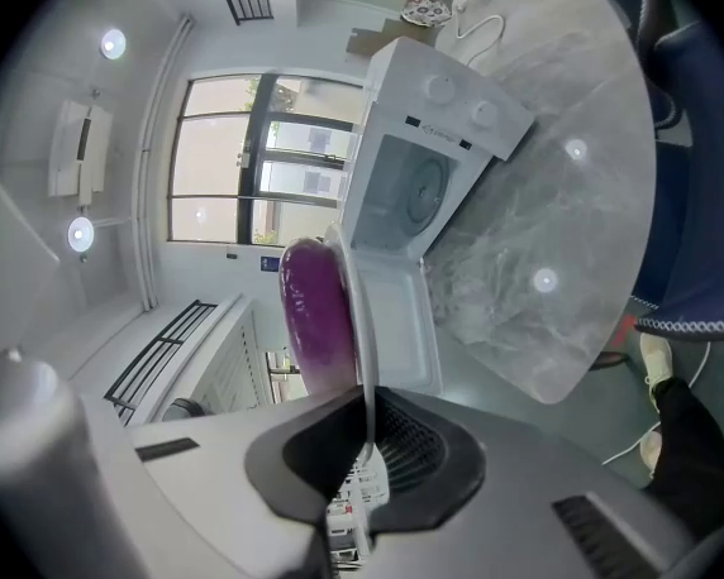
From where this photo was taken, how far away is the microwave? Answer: 0.36 m.
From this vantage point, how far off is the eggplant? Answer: 0.11 m.
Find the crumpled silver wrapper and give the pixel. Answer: Crumpled silver wrapper not visible.
